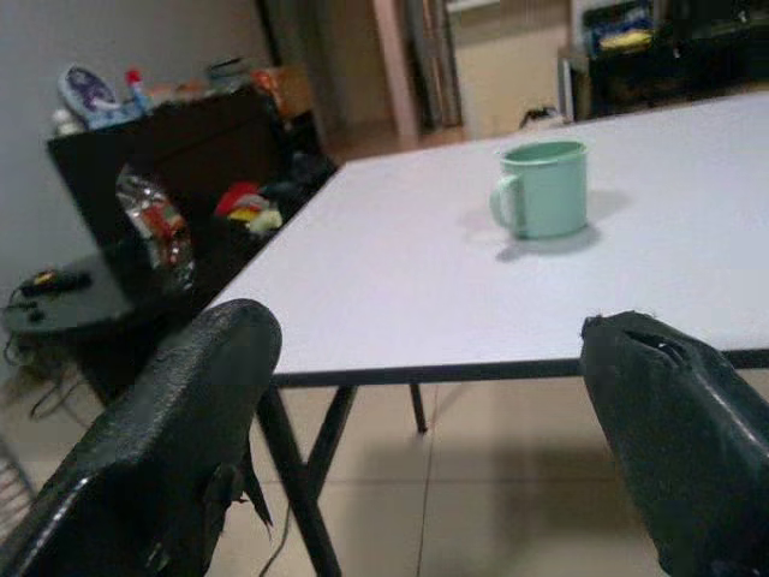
I need the width of the mug. Report lengths in meters. 0.084
